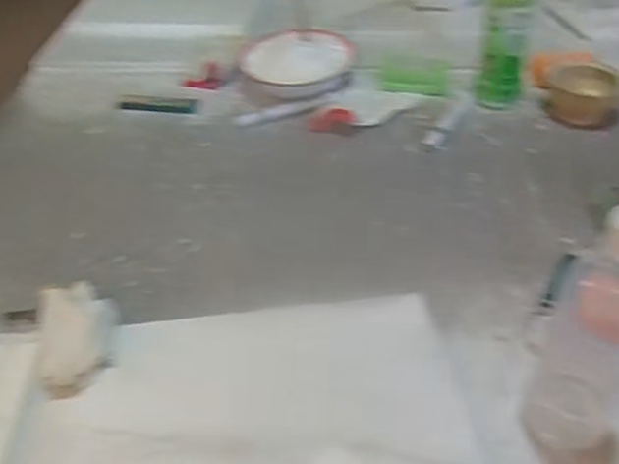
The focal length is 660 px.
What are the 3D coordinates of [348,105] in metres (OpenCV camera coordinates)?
(0.052, -0.170, 0.884)

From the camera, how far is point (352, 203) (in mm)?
740

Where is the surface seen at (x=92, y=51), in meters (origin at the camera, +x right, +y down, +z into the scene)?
(-0.346, -0.288, 1.048)

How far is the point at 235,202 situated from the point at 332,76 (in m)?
0.28

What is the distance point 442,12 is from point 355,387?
79.6 centimetres

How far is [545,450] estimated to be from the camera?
1.633ft

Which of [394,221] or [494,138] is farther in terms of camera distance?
[494,138]

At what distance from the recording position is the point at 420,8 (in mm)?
1126

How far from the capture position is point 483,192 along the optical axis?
0.76 meters

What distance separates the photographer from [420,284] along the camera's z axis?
2.088ft

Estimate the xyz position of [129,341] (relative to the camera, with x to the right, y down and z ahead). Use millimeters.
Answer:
(-156, 95, 569)

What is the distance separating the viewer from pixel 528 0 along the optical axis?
2.672 feet

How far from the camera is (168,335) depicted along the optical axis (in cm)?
57.2

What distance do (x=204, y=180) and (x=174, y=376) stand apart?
0.30 m

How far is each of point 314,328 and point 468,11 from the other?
763 millimetres

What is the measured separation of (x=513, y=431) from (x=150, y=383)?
0.29 m

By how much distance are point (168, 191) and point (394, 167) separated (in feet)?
0.89

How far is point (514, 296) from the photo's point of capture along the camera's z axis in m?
0.62

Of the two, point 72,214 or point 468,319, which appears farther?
point 72,214

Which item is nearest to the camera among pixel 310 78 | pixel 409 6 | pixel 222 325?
pixel 222 325

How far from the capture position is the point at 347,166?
796mm

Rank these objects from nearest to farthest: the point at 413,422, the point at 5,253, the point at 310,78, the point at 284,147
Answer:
1. the point at 413,422
2. the point at 5,253
3. the point at 284,147
4. the point at 310,78

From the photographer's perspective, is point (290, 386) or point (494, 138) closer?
point (290, 386)
